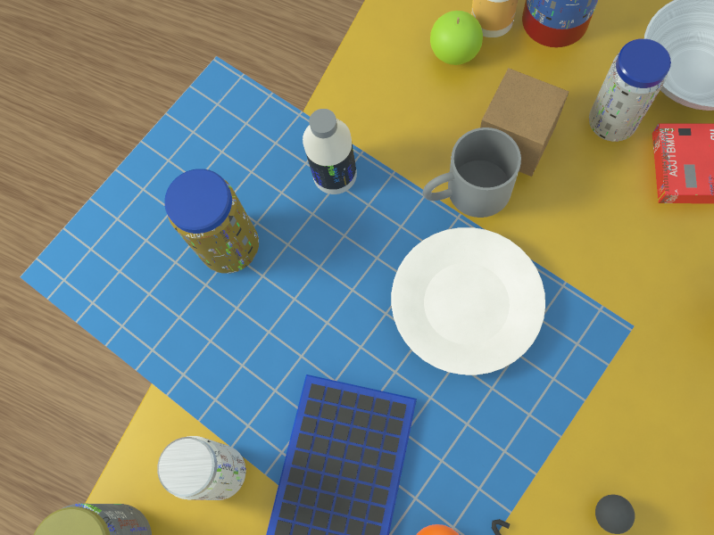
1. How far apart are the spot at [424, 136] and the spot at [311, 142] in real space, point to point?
~18.3 cm
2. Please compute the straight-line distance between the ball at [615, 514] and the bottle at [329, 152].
That's roughly 49.1 cm.
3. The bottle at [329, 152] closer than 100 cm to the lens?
Yes.
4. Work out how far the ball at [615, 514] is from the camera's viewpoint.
It's 76.6 cm away.
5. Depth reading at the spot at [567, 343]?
Close to 86.1 cm.
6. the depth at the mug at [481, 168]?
93.1 cm from the camera.
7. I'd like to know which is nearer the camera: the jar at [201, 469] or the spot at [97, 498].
The jar at [201, 469] is the nearer one.
